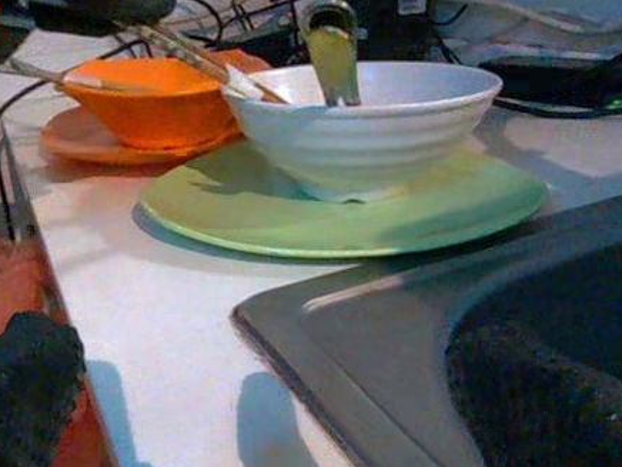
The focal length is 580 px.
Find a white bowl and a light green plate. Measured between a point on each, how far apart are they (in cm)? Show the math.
White bowl: at (341, 153), depth ≈ 29.5 cm
Light green plate: at (227, 200), depth ≈ 34.8 cm
Gap in the image plane ≈ 6.1 cm
Depth gap = 34.8 - 29.5 = 5.3 cm
Distance = sqrt(gap in the image plane^2 + depth gap^2) = sqrt(6.1^2 + 5.3^2) = 8.1 cm
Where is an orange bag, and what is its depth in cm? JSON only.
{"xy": [2, 283], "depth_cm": 46.6}
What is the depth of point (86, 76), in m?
0.529
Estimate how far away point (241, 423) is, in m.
0.192
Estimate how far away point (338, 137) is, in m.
0.287
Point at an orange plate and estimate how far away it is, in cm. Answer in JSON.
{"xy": [76, 136], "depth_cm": 50.1}
